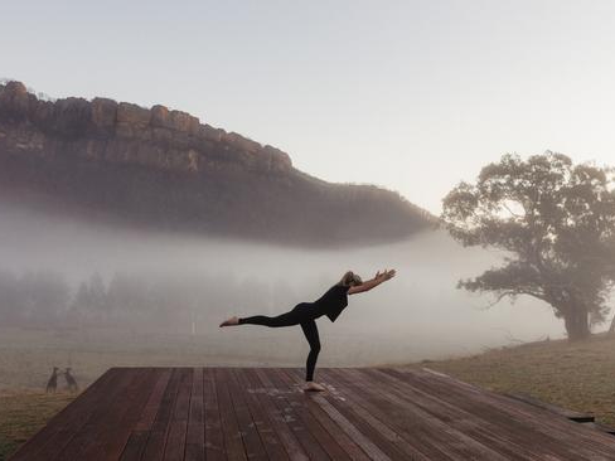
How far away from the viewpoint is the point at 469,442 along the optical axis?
5.06m

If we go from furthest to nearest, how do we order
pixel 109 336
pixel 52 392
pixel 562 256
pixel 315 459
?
pixel 109 336
pixel 562 256
pixel 52 392
pixel 315 459

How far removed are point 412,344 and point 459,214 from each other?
31.9 m

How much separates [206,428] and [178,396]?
205 cm

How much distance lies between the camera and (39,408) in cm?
1286

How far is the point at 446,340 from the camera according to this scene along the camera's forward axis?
257 feet

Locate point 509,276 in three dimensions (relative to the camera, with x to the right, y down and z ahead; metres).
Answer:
(15.37, 3.50, 36.89)

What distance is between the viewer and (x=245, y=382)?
8.60m

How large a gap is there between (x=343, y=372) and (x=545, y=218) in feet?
106

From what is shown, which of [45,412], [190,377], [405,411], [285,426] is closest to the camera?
[285,426]

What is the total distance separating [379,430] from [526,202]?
36.9 m

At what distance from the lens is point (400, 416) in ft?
20.6

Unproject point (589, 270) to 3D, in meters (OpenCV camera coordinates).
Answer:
(20.85, 2.94, 35.86)

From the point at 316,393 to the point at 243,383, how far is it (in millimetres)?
1414

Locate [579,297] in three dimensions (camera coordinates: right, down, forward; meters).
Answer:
(19.87, 4.93, 35.44)

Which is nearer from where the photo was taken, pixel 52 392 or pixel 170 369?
pixel 170 369

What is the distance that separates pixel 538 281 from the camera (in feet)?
120

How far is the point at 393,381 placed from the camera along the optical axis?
9.44m

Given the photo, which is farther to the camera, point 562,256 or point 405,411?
point 562,256

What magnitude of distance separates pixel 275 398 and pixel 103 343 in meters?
63.8

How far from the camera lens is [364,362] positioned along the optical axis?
39805mm

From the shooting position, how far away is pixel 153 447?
4562 millimetres

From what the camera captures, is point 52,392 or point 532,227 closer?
point 52,392
